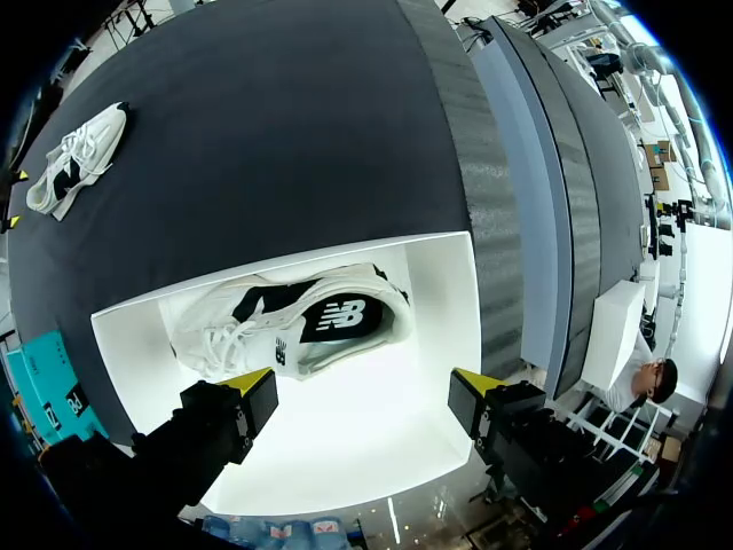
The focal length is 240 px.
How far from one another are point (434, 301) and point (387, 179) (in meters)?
0.174

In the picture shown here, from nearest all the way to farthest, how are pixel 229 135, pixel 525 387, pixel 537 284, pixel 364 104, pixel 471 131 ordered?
1. pixel 525 387
2. pixel 229 135
3. pixel 364 104
4. pixel 471 131
5. pixel 537 284

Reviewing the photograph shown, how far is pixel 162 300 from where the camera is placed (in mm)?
252

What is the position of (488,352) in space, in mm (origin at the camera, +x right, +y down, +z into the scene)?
(229, 132, 392)

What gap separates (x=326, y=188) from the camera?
0.293 metres

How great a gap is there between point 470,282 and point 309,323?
175mm

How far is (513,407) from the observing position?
6.4cm

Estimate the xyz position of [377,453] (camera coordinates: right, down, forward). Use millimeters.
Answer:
(19, 261, 299)

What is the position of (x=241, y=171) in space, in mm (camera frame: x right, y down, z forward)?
(-161, -143, 263)

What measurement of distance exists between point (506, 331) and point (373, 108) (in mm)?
449

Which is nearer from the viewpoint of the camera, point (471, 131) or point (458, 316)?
point (458, 316)

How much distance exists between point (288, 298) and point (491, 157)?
40.2 centimetres

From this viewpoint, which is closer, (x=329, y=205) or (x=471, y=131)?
(x=329, y=205)

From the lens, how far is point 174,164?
234 millimetres

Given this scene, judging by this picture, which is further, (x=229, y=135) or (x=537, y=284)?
(x=537, y=284)

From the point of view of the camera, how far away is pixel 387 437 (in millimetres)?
331

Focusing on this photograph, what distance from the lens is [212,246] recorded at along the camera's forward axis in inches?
10.51

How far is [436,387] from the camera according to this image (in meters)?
0.311

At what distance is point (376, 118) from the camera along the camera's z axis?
0.965ft

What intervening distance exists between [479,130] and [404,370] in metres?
0.431

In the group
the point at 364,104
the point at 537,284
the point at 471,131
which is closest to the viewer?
the point at 364,104

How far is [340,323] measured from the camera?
273mm

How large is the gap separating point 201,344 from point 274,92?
34.7 centimetres
